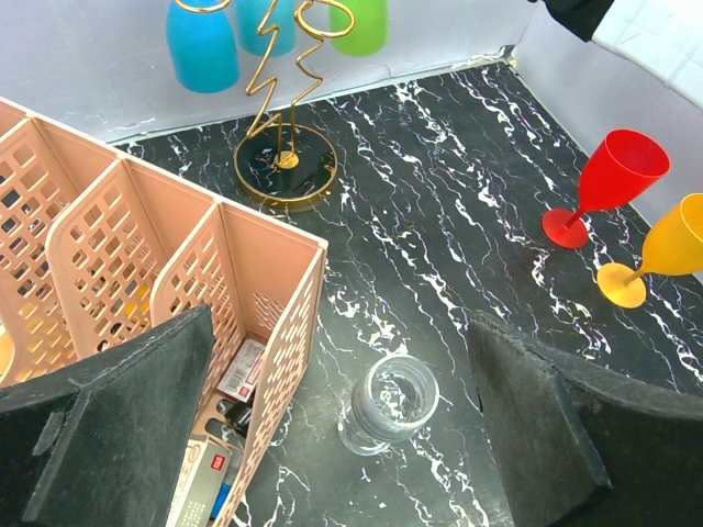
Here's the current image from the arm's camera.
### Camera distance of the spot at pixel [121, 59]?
Maybe 23.2 in.

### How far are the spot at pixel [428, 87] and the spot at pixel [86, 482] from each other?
approx 33.3 in

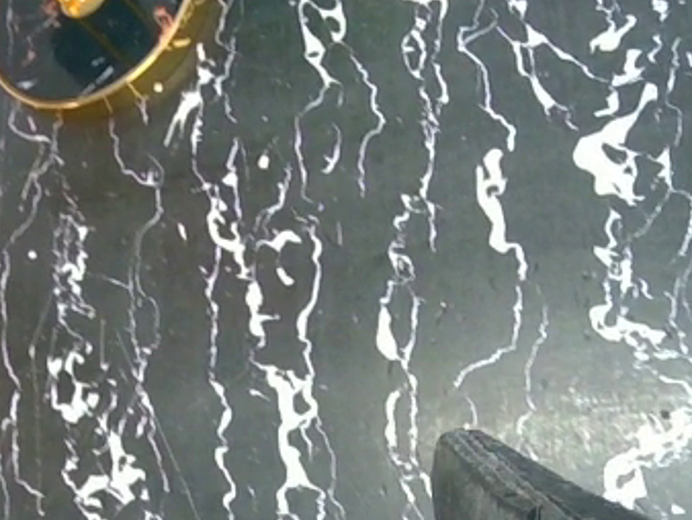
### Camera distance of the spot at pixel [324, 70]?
Maybe 18.0 in.

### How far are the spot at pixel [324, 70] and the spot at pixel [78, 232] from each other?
approx 6.7 in

